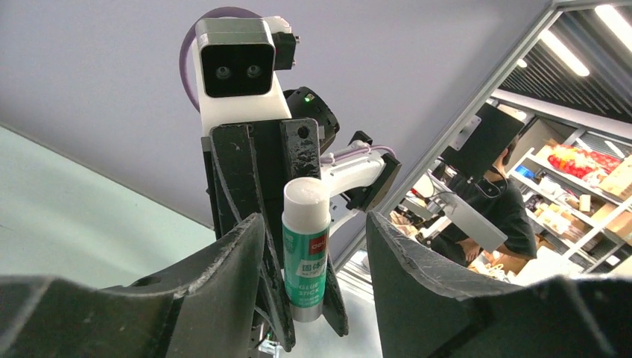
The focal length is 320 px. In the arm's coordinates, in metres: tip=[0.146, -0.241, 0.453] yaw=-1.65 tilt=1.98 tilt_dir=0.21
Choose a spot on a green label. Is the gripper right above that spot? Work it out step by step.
Green label: pixel (303, 246)
Going straight down, the gripper lands at: (276, 273)
Gap right in the image ≈ -0.003 m
Gap up in the image ≈ -0.017 m (measured parallel to the ground, though from here the point appears above the landing spot)
Image right, in the arm's axes = (cos(yaw), sin(yaw)) = (cos(-1.65), sin(-1.65)) = (-0.079, -0.997)
Image up, in the arm's axes = (-sin(yaw), cos(yaw)) = (0.997, -0.079)
Move = gap right × image right + gap up × image up = -0.003 × (-0.079, -0.997) + (-0.017) × (0.997, -0.079) = (-0.017, 0.004) m
New position = tip + move = (0.146, -0.241) + (-0.017, 0.004) = (0.129, -0.237) m
Length of the move = √((-0.017)² + 0.004²) = 0.017 m
Lined up (within 0.02 m)? 0.017 < 0.02, so yes
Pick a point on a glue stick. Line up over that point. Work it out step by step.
Glue stick: pixel (305, 218)
Going straight down, the gripper lands at: (276, 273)
Gap right in the image ≈ -0.009 m (measured parallel to the ground, though from here the point appears right of the landing spot)
Gap up in the image ≈ -0.020 m (measured parallel to the ground, though from here the point appears above the landing spot)
Image right, in the arm's axes = (cos(yaw), sin(yaw)) = (cos(-1.65), sin(-1.65)) = (-0.079, -0.997)
Image up, in the arm's axes = (-sin(yaw), cos(yaw)) = (0.997, -0.079)
Move = gap right × image right + gap up × image up = -0.009 × (-0.079, -0.997) + (-0.020) × (0.997, -0.079) = (-0.019, 0.011) m
New position = tip + move = (0.146, -0.241) + (-0.019, 0.011) = (0.127, -0.230) m
Length of the move = √((-0.019)² + 0.011²) = 0.022 m
Lined up to begin with (within 0.02 m)? 0.022 ≥ 0.02, so no
